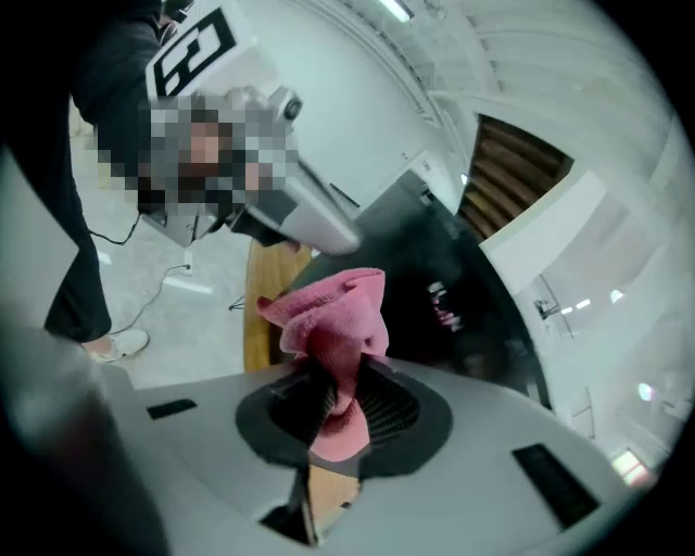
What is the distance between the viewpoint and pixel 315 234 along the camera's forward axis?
93 millimetres

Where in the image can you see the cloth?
[332, 325]

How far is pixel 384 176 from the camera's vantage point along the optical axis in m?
3.165

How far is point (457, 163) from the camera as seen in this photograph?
2772mm

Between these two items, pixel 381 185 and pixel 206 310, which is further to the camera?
pixel 381 185

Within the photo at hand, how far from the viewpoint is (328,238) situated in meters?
0.096

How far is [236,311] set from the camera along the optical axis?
1.037 meters

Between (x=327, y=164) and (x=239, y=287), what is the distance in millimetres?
2758

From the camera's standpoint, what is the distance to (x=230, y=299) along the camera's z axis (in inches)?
41.44

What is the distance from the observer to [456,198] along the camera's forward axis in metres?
3.781

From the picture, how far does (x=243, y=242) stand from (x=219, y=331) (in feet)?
2.767

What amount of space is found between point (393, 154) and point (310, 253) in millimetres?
3271

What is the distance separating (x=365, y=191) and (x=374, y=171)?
492mm

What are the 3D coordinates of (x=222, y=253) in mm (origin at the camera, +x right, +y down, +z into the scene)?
(-1014, -164, 1169)

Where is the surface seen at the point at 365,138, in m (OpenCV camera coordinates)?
(0.368, -2.442, 2.471)

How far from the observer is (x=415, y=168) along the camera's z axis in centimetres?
307.4

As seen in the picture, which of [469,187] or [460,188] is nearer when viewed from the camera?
[469,187]

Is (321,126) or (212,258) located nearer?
(212,258)
